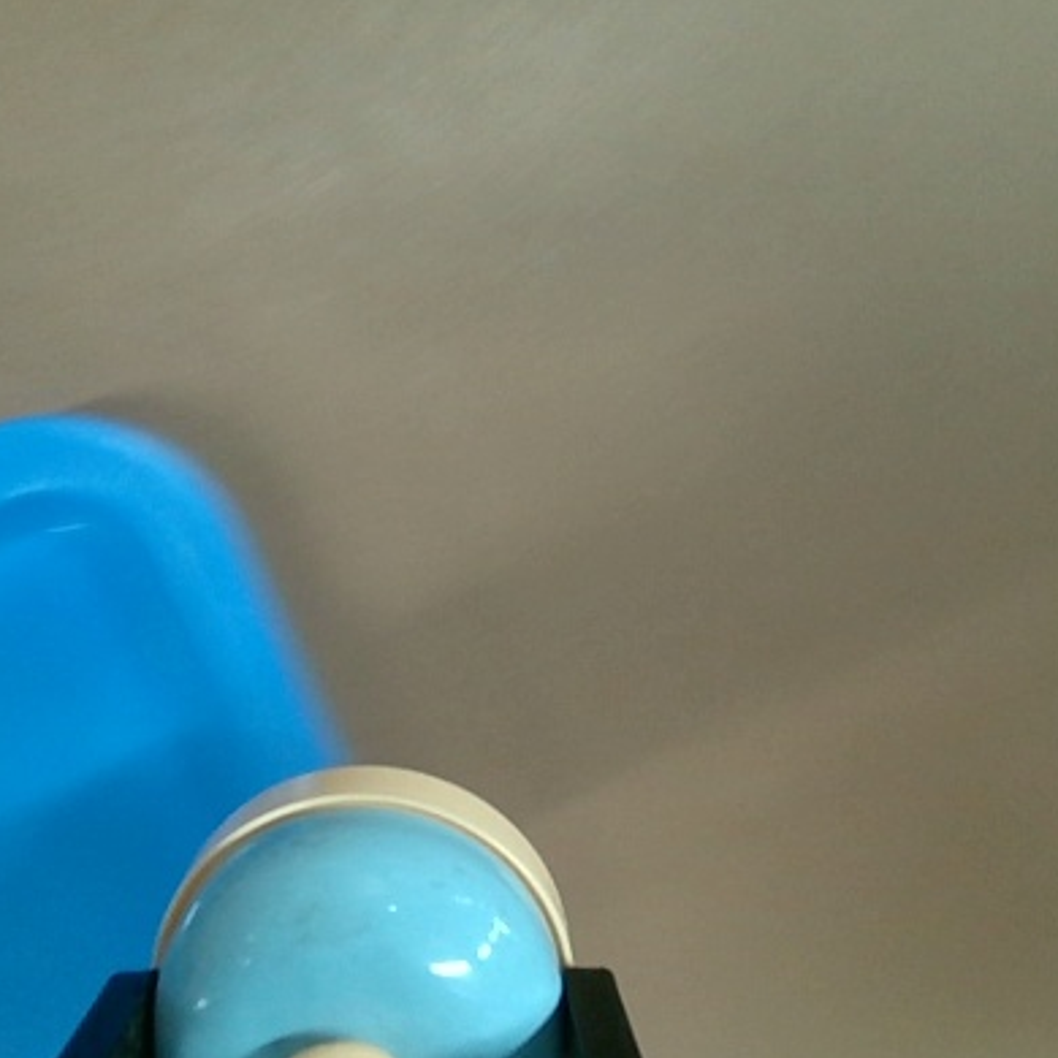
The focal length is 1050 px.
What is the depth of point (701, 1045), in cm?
31.4
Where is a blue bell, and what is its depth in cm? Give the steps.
Location: (359, 996)
Endpoints: (155, 1001), (562, 1001)
Apparent size = 562 - 155 = 407 px
Actual size ≈ 5.3 cm
Depth = focal length * actual size / apparent size = 1050 * 5.3 / 407 = 13.7 cm
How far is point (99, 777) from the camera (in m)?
0.238
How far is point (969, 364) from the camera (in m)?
0.289
